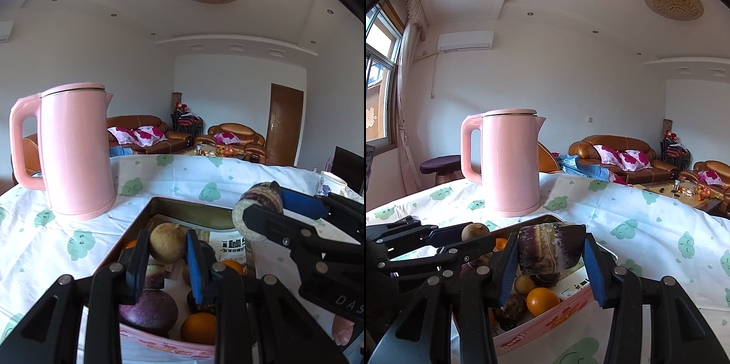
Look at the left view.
Q1. How broad is the pale round fruit near [167, 242]? No need to be exact. Spell it out.
A1. two centimetres

